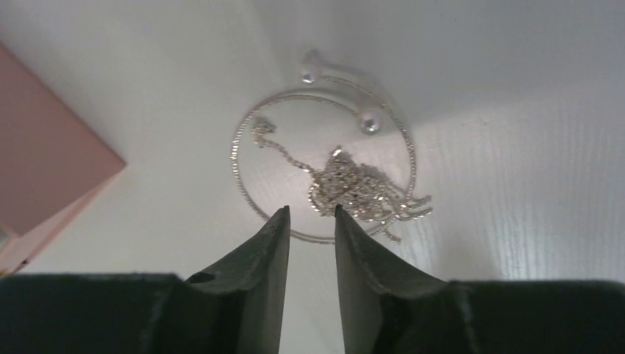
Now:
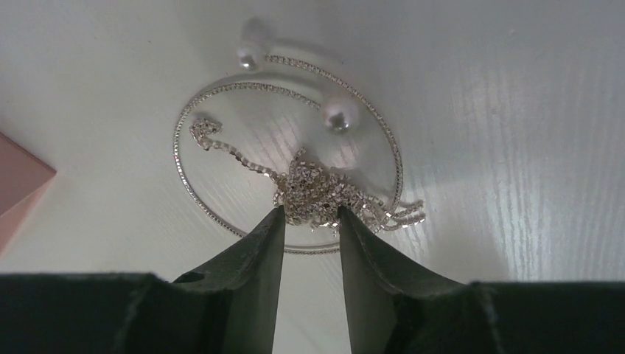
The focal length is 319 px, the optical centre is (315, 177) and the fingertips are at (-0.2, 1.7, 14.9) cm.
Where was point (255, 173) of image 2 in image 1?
[297, 168]
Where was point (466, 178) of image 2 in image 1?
[465, 178]
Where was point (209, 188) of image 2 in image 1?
[256, 181]
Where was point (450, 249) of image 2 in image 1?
[453, 249]
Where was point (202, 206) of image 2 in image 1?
[246, 197]
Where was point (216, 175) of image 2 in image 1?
[264, 170]
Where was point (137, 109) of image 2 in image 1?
[210, 113]
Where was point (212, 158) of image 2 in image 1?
[263, 155]
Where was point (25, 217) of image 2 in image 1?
[86, 206]
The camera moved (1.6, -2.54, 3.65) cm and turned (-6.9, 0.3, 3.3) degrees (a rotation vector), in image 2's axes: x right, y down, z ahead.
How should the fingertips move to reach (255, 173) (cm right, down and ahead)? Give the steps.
Same point in image 1: (297, 168)
Lens distortion: small
Without the rotation = (297, 168) rotated by (6.9, -0.3, -3.3) degrees = (294, 130)
Disparity in y = 130 - 173 = -43 px
Pixels from centre = 130 - 177 = -47 px
Depth = (focal length * move down - pixels from centre * move ahead) / disparity = (319 * (-2.54) - (-47) * 3.65) / (-43) = (-810.26 - (-171.55)) / (-43) = -638.71 / (-43) = 14.9 cm
Right of the camera = (x - centre x) * depth / focal length = (255 - 315) * 14.9 / 319 = -2.8 cm
Down from the camera = (y - centre y) * depth / focal length = (173 - 177) * 14.9 / 319 = -0.2 cm
From the fingertips = (right, down, depth) - fingertips = (-2.8, -0.2, 14.9) - (-0.2, 1.7, 14.9) = (-2.6, -1.9, 0.0) cm
If I closed now, would that point be between the fingertips? maybe
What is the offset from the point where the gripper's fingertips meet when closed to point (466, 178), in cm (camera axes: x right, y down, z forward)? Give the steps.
Same point in image 1: (465, 178)
Lens distortion: small
Without the rotation = (465, 178) rotated by (6.9, -0.3, -3.3) degrees = (463, 131)
Disparity in y = 131 - 178 = -47 px
Pixels from centre = 131 - 177 = -46 px
Depth = (focal length * move down - pixels from centre * move ahead) / disparity = (319 * (-2.54) - (-46) * 3.65) / (-47) = (-810.26 - (-167.9)) / (-47) = -642.36 / (-47) = 13.7 cm
Right of the camera = (x - centre x) * depth / focal length = (466 - 315) * 13.7 / 319 = 6.5 cm
Down from the camera = (y - centre y) * depth / focal length = (178 - 177) * 13.7 / 319 = 0.0 cm
From the fingertips = (right, down, depth) - fingertips = (6.5, 0.0, 13.7) - (-0.2, 1.7, 14.9) = (6.7, -1.7, -1.2) cm
If I closed now, would that point be between the fingertips? no
